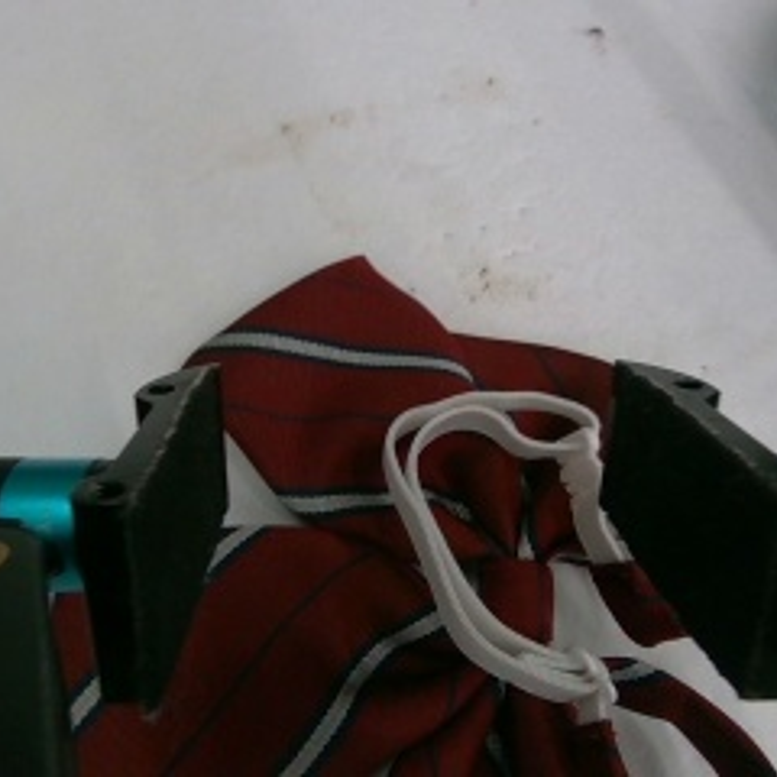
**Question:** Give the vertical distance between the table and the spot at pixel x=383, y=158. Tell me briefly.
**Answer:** Its height is 0.0 cm.

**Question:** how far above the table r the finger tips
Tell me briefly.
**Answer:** I'd estimate 5.4 cm.

